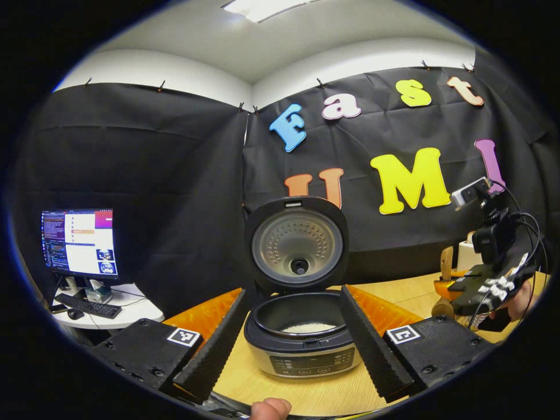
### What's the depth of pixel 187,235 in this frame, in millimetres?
835 millimetres

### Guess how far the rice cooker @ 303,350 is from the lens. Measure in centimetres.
16.9 centimetres

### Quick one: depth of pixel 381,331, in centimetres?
6.7 centimetres

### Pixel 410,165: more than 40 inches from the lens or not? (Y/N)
N

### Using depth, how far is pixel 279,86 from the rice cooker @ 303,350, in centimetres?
214.2 centimetres

